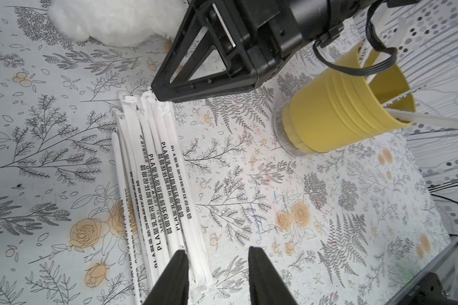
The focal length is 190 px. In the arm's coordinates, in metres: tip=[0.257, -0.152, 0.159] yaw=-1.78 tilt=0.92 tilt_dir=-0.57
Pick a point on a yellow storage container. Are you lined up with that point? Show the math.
Yellow storage container: pixel (332, 119)
Spot straight below the gripper: (165, 240)
Error right in the picture: about 0.183 m
Error up in the picture: about 0.134 m
Picture right, in the arm's axes = (cos(yaw), sin(yaw)) = (cos(-1.78), sin(-1.78)) = (-0.208, -0.978)
Picture up, in the arm's axes = (-sin(yaw), cos(yaw)) = (0.978, -0.208)
Move = error right * picture right + error up * picture up = 0.183 * (-0.208, -0.978) + 0.134 * (0.978, -0.208) = (0.093, -0.207) m
Target = tip + move = (0.257, -0.152) + (0.093, -0.207) = (0.350, -0.359) m
Distance to move = sqrt(0.093^2 + (-0.207)^2) = 0.227 m
Lined up (within 0.02 m)? 0.227 >= 0.02, so no
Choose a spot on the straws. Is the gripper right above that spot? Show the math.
Straws: pixel (153, 183)
Spot straight below the gripper: (165, 240)
Error right in the picture: about -0.020 m
Error up in the picture: about 0.059 m
Picture right, in the arm's axes = (cos(yaw), sin(yaw)) = (cos(-1.78), sin(-1.78)) = (-0.208, -0.978)
Picture up, in the arm's axes = (-sin(yaw), cos(yaw)) = (0.978, -0.208)
Move = error right * picture right + error up * picture up = -0.020 * (-0.208, -0.978) + 0.059 * (0.978, -0.208) = (0.062, 0.007) m
Target = tip + move = (0.257, -0.152) + (0.062, 0.007) = (0.319, -0.145) m
Distance to move = sqrt(0.062^2 + 0.007^2) = 0.062 m
Lined up (within 0.02 m)? 0.062 >= 0.02, so no
